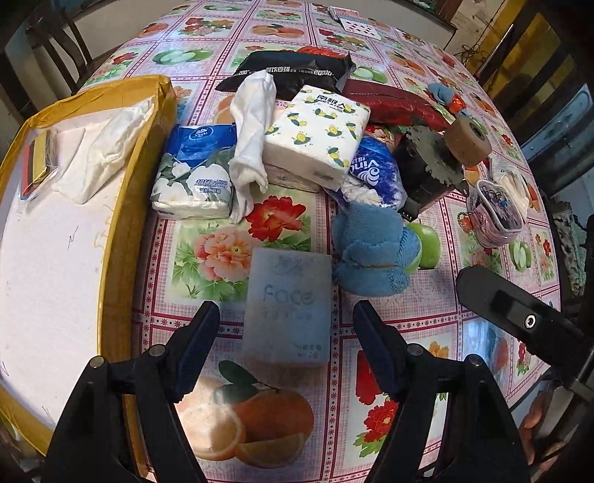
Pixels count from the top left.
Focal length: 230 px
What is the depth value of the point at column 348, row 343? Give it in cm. About 13.7 centimeters from the camera.
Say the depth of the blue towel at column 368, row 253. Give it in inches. It's roughly 4.7 inches from the lens.
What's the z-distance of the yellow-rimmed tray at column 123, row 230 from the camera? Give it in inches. Its depth is about 4.1 inches.
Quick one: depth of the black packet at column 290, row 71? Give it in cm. It's roughly 16.3 centimeters from the lens.
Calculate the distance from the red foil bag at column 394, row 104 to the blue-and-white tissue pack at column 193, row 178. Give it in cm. ~19.0 centimeters
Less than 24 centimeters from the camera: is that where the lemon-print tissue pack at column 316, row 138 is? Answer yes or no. Yes
